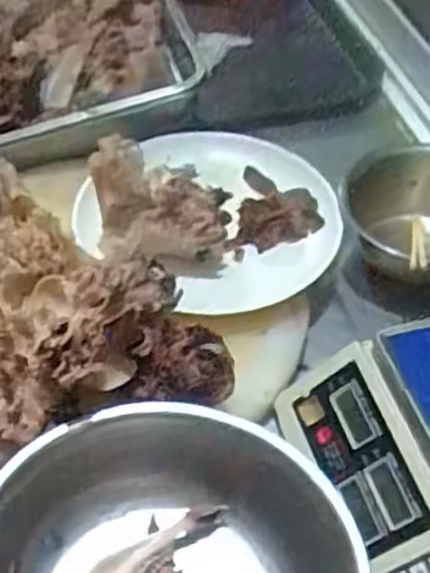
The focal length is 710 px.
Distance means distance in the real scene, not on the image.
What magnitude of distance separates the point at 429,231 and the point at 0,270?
1.598 feet

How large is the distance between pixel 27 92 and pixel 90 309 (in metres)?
0.392

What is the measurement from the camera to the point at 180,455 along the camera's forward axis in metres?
0.614

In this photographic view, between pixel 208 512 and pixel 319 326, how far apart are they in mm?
283

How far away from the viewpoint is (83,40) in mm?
994

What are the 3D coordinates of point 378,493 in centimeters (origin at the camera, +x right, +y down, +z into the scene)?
(13.7, 17.5, 60.0)

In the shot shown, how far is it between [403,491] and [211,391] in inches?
7.05

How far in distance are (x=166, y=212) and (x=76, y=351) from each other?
0.238m

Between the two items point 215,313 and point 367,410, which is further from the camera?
point 215,313

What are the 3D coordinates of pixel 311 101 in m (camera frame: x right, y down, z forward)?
(0.133, -0.258, 1.115)

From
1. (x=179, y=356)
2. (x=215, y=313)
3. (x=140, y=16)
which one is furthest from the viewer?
(x=140, y=16)

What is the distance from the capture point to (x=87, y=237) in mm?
787

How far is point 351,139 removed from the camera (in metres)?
1.026

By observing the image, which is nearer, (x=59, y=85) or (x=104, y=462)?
(x=104, y=462)

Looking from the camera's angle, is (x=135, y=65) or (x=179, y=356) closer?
(x=179, y=356)

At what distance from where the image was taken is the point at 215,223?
2.491 feet

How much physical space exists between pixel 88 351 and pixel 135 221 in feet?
0.712

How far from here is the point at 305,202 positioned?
0.847m

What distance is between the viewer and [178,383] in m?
0.613

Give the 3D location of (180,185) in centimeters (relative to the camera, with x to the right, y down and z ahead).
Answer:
(-3.7, -9.9, 76.2)

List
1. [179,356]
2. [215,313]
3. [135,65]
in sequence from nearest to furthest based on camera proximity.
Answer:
[179,356] → [215,313] → [135,65]

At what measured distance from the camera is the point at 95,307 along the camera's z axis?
618mm

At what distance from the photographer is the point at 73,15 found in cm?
102.1
